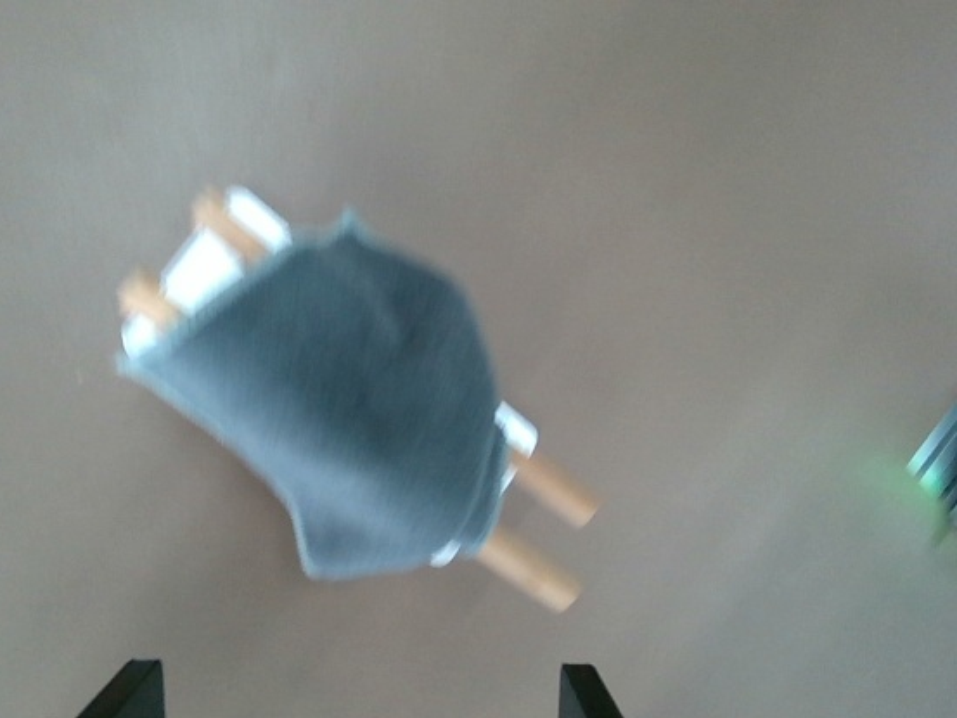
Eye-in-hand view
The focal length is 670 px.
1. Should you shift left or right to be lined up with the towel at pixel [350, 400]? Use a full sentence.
To line up with the towel at pixel [350, 400], the gripper must shift left.
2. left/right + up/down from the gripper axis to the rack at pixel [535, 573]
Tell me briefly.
Move 0.070 meters to the right and 0.023 meters down.
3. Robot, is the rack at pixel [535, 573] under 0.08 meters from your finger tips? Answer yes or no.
no
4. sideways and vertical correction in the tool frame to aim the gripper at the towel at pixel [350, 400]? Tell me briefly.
Shift 0.011 meters to the left and 0.063 meters up.
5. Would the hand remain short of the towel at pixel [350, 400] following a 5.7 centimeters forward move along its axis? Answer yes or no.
yes
